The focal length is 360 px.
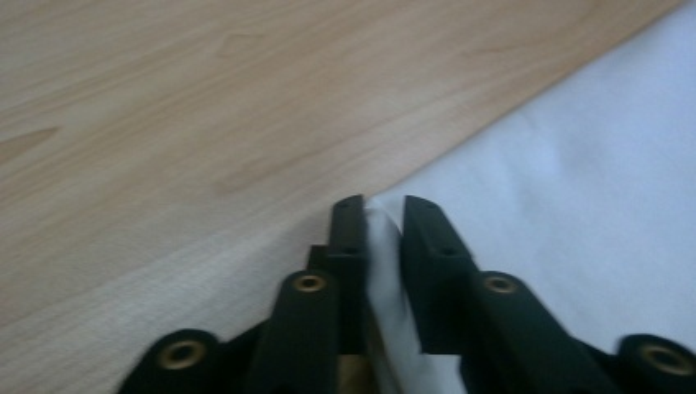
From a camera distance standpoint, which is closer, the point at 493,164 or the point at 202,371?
the point at 202,371

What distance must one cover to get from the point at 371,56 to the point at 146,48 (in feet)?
0.304

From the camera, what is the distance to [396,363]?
0.080 m

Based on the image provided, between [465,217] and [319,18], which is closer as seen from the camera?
[465,217]

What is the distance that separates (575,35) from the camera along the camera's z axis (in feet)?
0.543

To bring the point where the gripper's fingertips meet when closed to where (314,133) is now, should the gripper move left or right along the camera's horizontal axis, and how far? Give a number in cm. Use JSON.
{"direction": "left", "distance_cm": 2.2}

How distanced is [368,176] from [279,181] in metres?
0.031

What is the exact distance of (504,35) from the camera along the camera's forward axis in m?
0.162

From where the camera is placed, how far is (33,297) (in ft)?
0.330

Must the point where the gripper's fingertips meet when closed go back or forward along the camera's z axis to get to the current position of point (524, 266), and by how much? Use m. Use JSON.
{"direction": "back", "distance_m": 0.019}

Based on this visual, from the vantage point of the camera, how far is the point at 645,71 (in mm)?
155

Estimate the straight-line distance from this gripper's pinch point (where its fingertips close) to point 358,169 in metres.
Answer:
0.022

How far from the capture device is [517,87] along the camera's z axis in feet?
0.486

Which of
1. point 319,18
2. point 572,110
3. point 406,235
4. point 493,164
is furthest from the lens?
point 319,18

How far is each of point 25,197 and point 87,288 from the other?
40mm

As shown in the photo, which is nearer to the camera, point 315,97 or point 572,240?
point 572,240

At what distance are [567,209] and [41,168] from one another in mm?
168

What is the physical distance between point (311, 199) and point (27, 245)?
87 mm

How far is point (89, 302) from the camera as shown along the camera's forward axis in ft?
0.331

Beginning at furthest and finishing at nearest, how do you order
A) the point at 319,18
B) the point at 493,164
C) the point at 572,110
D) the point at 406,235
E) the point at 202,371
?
the point at 319,18
the point at 572,110
the point at 493,164
the point at 406,235
the point at 202,371

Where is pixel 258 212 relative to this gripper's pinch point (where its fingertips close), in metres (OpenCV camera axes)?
(-0.039, -0.003, 0.003)

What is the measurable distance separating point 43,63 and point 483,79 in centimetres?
17.6

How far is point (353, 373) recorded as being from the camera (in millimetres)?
80

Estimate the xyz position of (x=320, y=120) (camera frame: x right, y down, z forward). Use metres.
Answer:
(-0.010, -0.029, 0.134)

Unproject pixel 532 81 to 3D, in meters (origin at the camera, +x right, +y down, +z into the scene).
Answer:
(0.078, -0.049, 0.150)

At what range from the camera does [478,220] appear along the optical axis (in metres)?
0.100

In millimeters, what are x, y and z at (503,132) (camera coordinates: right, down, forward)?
(57, -24, 130)
